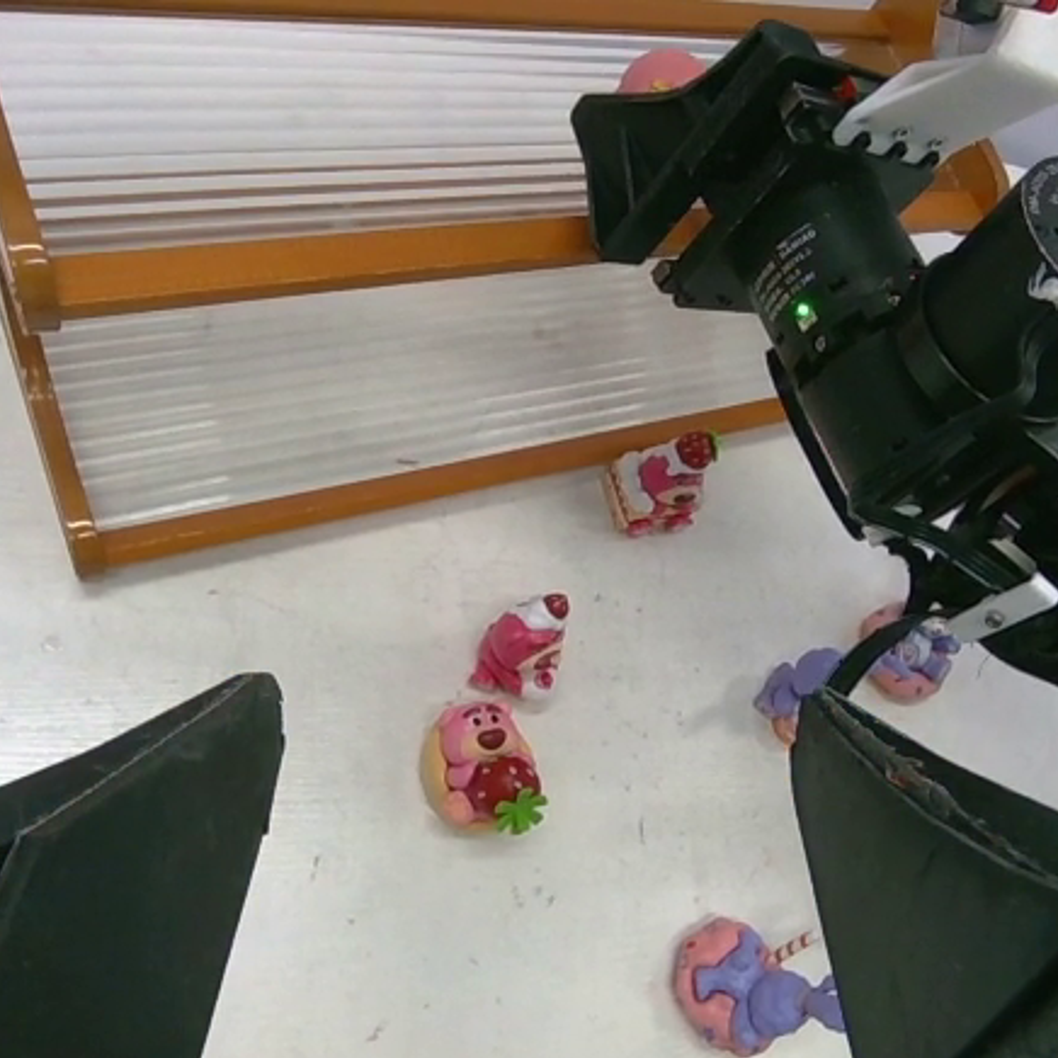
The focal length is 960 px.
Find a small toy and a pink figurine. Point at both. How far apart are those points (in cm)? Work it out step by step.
Small toy: pixel (481, 770), depth ≈ 42.8 cm
Pink figurine: pixel (653, 486), depth ≈ 52.3 cm
Gap in the image plane ≈ 16.2 cm
Depth gap = 52.3 - 42.8 = 9.5 cm
Straight-line distance = √(gap in the image plane² + depth gap²) = √(16.2² + 9.5²) = 18.8 cm
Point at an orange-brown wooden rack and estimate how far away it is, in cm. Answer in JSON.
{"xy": [44, 289], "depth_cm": 29.8}
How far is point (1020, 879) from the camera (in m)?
0.07
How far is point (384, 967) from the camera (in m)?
0.42
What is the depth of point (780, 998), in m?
0.44
